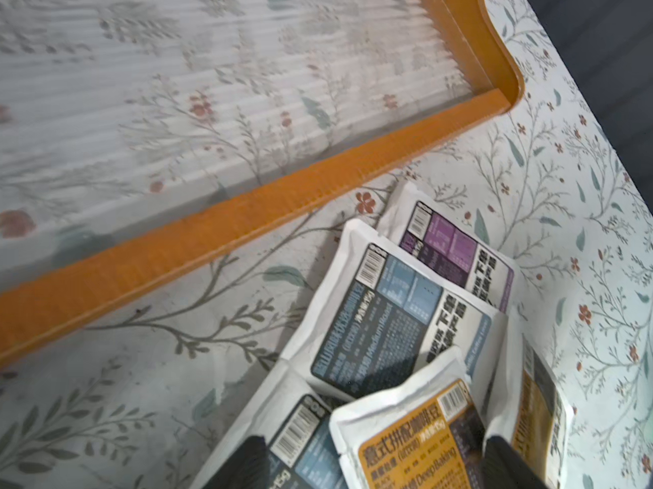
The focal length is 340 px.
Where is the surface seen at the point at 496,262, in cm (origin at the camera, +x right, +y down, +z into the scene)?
(12.7, 1.2, 23.6)

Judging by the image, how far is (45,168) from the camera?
164 mm

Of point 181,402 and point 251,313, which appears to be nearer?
point 181,402

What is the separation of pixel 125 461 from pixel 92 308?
59 mm

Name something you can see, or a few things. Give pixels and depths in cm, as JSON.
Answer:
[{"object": "blue-grey pouch", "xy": [392, 321], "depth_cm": 19.2}, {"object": "yellow pouch", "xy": [413, 481], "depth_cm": 15.4}]

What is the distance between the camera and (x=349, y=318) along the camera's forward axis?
0.18m

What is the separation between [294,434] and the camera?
0.16m

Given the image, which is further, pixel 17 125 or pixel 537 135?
pixel 537 135

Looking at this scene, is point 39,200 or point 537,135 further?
point 537,135

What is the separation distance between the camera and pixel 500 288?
23.0cm

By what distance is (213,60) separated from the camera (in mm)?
212

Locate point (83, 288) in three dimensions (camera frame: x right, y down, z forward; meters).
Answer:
(-0.086, 0.015, 0.135)

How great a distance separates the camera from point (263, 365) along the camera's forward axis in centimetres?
17.1

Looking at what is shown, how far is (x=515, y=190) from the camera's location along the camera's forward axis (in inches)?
11.65

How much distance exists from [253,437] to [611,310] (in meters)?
0.37

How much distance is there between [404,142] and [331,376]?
148 millimetres

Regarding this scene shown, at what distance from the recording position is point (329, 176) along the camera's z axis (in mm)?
193

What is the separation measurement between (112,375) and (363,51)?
249mm
